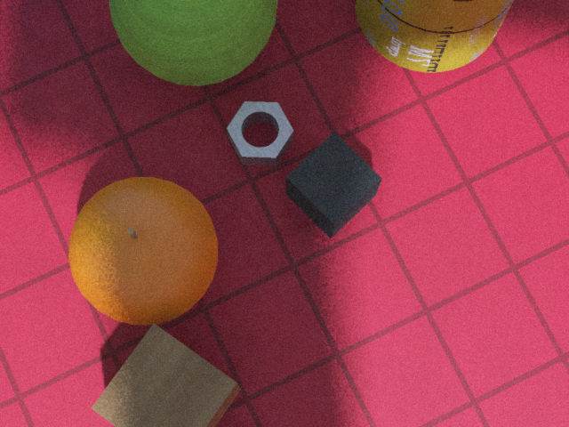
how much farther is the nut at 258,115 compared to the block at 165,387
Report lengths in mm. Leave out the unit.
60

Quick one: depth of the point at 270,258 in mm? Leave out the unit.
451

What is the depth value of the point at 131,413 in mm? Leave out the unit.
395

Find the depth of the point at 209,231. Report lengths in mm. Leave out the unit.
413

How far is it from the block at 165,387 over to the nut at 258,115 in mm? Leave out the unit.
131

